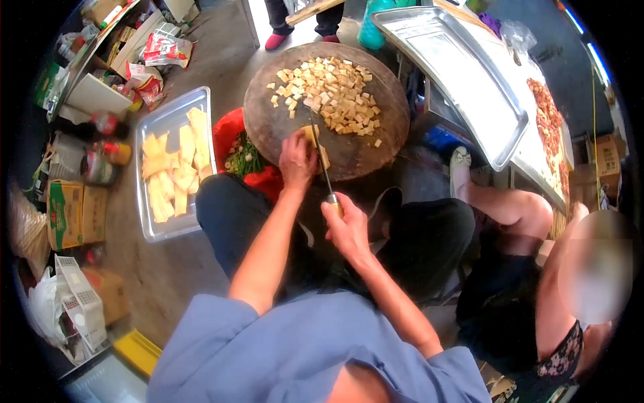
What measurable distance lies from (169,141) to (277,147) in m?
0.376

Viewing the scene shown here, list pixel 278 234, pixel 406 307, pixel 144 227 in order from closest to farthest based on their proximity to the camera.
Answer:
pixel 406 307
pixel 278 234
pixel 144 227

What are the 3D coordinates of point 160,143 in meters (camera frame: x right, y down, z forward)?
(-0.507, -0.201, 0.481)

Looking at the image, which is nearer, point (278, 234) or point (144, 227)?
point (278, 234)

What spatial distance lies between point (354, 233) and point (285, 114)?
35.0 centimetres

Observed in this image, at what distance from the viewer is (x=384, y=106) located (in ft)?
1.697

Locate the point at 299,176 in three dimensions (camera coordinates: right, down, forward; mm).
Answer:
(-45, -64, 433)

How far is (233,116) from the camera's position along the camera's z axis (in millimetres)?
563

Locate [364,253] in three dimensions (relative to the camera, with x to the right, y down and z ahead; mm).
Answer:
(75, 80, 344)

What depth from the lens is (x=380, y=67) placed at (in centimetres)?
51.7

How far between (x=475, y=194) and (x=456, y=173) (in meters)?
0.117

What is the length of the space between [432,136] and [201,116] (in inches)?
34.73

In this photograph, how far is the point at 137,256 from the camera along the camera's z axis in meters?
0.741

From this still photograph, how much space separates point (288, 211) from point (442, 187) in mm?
769

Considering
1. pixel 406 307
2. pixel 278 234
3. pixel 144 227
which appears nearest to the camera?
pixel 406 307

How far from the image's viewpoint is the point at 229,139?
62.9cm

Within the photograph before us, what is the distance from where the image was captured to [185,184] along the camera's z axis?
0.477 meters

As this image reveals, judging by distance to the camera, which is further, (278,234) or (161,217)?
(161,217)

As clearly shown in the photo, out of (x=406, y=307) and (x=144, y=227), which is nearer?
(x=406, y=307)

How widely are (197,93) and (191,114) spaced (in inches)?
3.35

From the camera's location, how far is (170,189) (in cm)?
48.2

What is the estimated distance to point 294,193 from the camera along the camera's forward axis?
426 millimetres

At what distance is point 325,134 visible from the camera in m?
0.513
